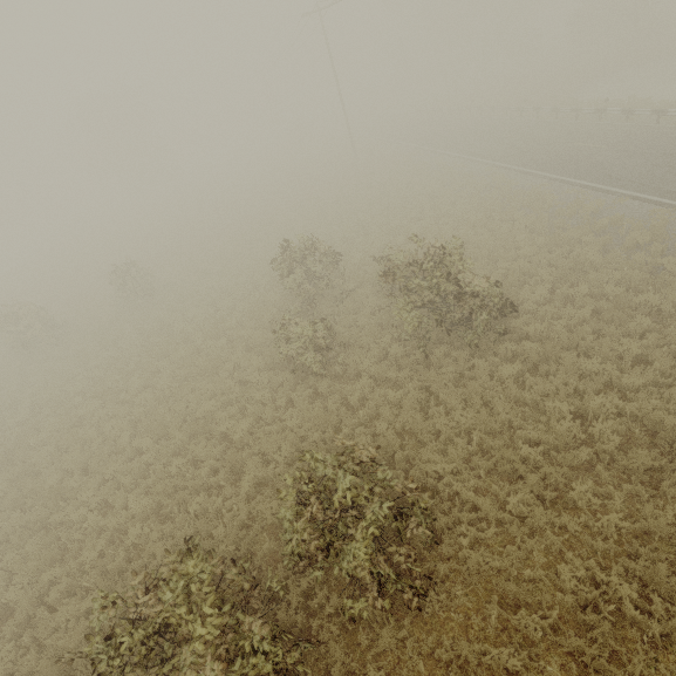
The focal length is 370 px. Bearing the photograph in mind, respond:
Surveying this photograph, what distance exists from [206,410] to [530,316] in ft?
35.9

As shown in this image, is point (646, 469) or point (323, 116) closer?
point (646, 469)

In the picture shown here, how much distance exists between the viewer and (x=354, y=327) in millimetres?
14571

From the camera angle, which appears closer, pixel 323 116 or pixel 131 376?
pixel 131 376

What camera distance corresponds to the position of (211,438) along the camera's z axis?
478 inches

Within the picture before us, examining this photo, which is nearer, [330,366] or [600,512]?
[600,512]

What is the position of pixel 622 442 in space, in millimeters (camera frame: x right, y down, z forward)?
(6289, 2321, 8493)

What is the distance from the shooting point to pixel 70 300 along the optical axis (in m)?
27.9

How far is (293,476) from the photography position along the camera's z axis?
24.2ft

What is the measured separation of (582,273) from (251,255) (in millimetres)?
17854

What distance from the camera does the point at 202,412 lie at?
12656 millimetres

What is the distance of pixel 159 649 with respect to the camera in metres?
7.07

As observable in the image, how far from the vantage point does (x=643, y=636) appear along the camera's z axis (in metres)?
5.68

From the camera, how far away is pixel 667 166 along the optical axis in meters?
17.3

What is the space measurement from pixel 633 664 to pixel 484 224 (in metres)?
16.5

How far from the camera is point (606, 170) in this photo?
18908 mm

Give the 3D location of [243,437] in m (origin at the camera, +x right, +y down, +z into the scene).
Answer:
(-3.04, 3.18, 11.77)

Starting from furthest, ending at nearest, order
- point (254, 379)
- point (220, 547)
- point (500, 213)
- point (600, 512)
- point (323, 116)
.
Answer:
point (323, 116)
point (500, 213)
point (254, 379)
point (220, 547)
point (600, 512)

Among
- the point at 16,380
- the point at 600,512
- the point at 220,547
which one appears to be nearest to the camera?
the point at 600,512
